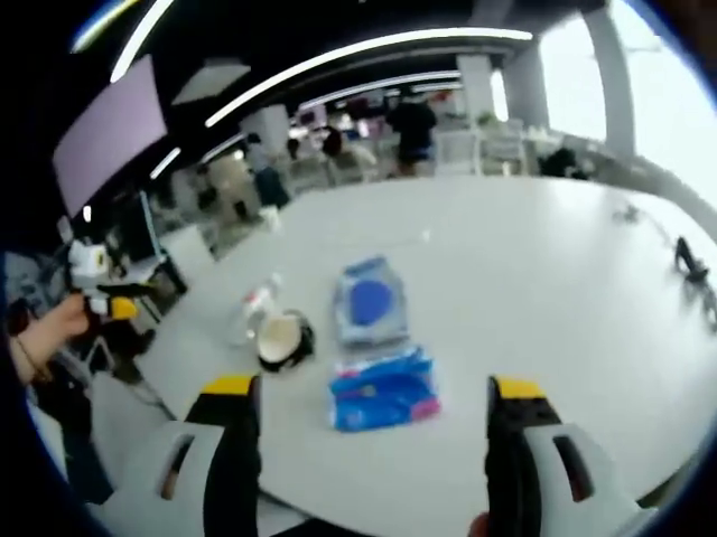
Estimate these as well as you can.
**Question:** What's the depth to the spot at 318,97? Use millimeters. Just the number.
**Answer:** 4447

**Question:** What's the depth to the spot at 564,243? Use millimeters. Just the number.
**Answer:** 437

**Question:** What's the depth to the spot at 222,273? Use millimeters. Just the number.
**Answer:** 693

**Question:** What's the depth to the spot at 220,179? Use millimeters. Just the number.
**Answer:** 4247

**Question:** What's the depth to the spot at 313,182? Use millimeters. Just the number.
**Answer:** 2895

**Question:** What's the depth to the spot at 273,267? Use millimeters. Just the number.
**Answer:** 632

